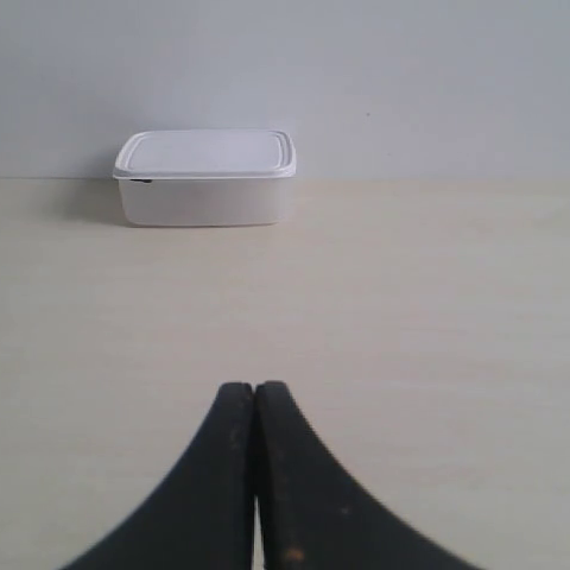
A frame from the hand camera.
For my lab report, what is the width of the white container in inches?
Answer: 6.7 in.
